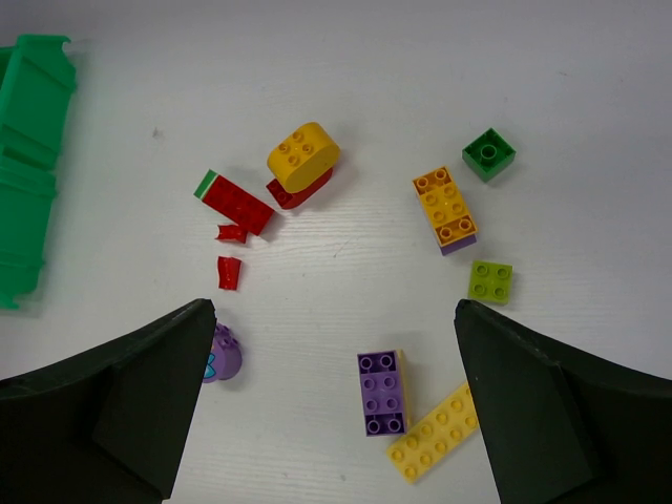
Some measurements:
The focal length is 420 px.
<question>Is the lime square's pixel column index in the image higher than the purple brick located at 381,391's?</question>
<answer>yes</answer>
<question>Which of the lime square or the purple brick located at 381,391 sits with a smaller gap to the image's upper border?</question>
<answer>the lime square</answer>
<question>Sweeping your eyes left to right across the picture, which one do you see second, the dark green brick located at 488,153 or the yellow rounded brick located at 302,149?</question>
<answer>the dark green brick</answer>
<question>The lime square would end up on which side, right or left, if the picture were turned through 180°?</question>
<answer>left</answer>
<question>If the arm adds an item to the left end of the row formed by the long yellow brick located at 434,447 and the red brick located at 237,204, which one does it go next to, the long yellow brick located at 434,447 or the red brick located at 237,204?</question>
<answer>the red brick</answer>
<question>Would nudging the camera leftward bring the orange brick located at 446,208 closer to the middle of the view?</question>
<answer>no</answer>
